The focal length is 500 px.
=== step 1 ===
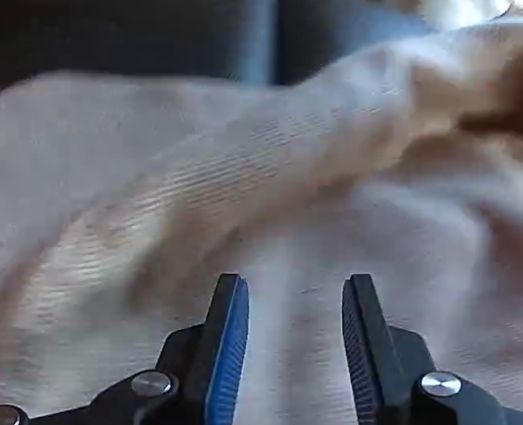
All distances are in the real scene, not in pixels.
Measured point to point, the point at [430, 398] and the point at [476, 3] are 83 centimeters apart.
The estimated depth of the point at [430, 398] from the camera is 8 centimeters.
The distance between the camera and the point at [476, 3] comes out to 74 centimeters.
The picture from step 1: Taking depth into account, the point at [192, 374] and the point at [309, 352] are 8 centimeters apart.
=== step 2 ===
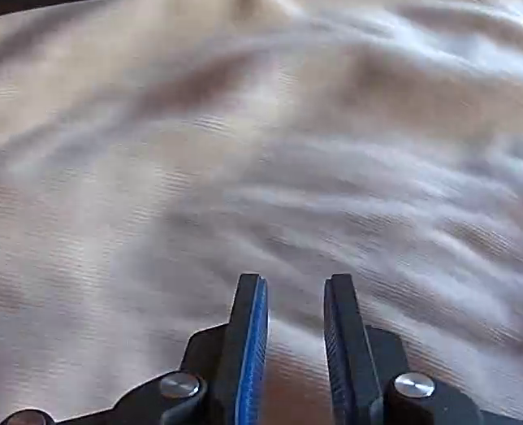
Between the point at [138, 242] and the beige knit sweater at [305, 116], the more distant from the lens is the beige knit sweater at [305, 116].
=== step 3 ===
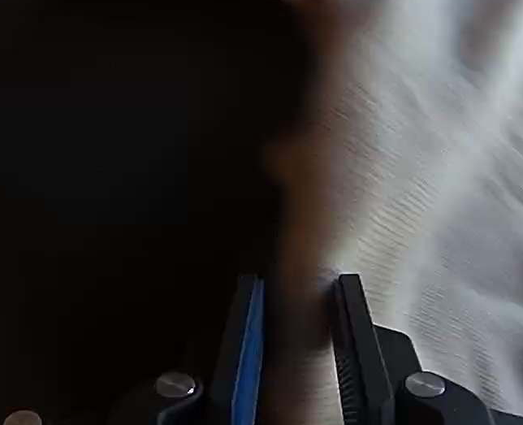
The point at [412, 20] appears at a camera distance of 20 centimeters.
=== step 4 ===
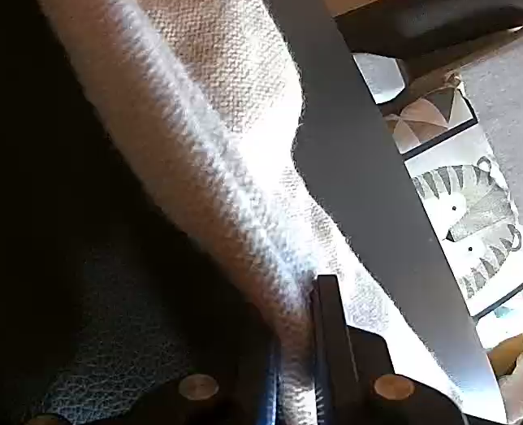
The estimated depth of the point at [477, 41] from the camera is 87 centimeters.
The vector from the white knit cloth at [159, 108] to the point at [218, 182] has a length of 2 centimeters.
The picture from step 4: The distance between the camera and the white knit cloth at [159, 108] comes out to 10 centimeters.
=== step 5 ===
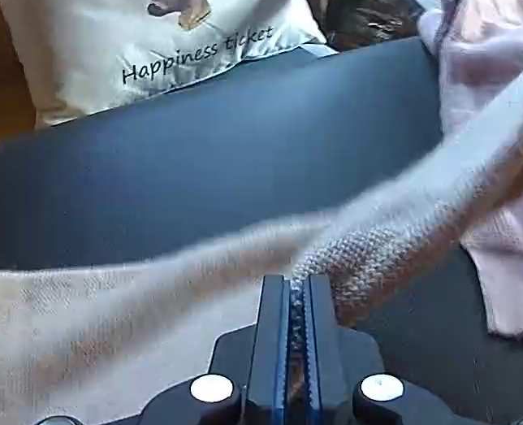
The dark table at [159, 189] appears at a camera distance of 30 centimeters.
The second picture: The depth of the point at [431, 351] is 16 centimeters.
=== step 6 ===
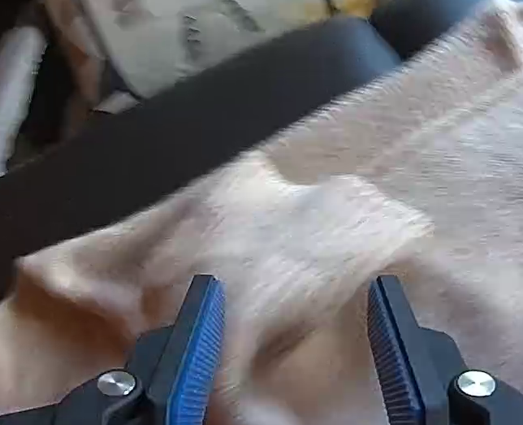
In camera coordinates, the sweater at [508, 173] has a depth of 18 centimeters.
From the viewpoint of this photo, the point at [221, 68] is 36 centimeters away.
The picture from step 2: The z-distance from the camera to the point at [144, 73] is 25 centimeters.
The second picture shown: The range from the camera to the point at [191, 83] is 24 centimeters.
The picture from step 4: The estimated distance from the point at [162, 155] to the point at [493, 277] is 77 centimeters.
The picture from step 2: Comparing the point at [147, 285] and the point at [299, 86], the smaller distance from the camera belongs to the point at [147, 285].
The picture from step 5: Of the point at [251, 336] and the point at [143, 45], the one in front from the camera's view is the point at [251, 336].
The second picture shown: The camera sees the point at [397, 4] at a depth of 31 centimeters.
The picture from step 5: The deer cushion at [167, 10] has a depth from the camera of 67 centimeters.
